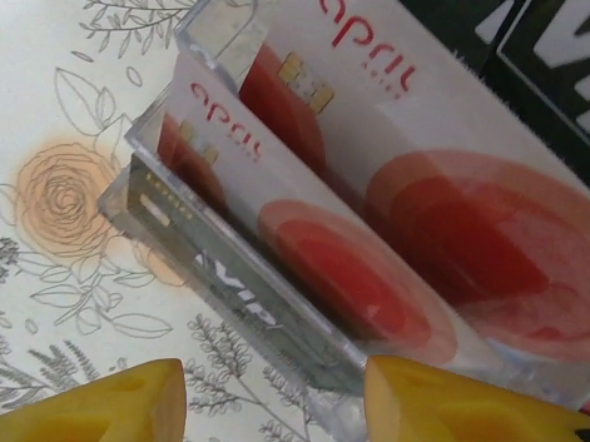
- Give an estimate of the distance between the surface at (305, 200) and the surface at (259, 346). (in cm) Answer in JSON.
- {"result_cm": 8.4}
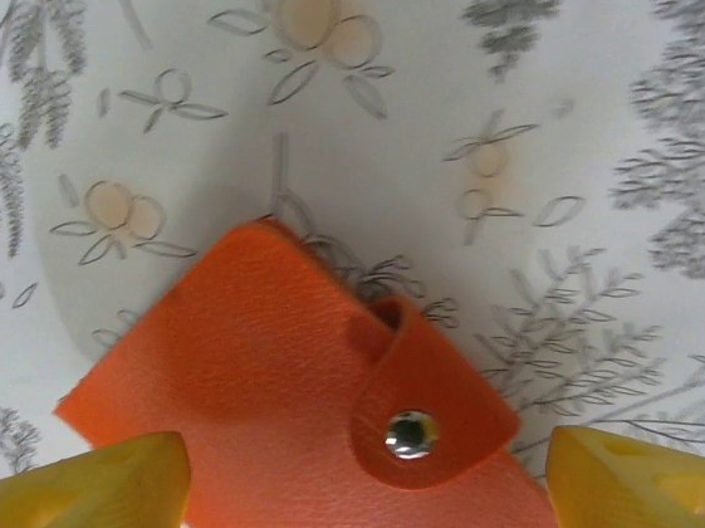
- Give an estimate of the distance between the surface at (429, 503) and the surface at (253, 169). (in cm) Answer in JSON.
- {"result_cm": 8.0}
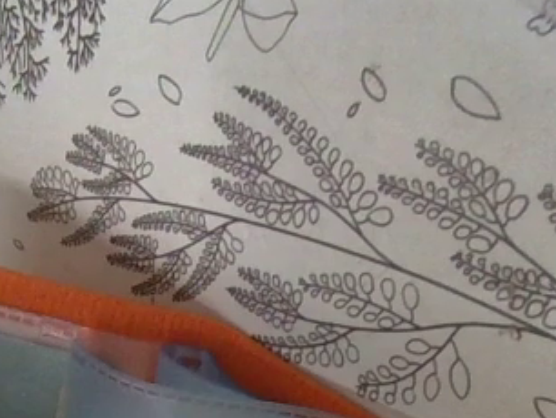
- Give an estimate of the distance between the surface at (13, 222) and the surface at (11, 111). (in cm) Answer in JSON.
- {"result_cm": 2.0}
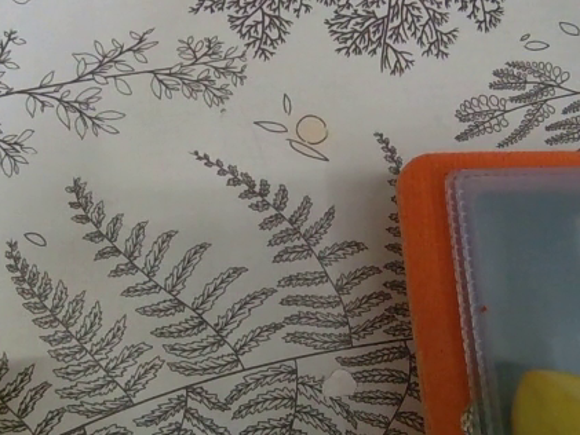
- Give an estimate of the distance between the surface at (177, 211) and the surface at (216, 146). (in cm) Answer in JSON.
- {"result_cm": 1.8}
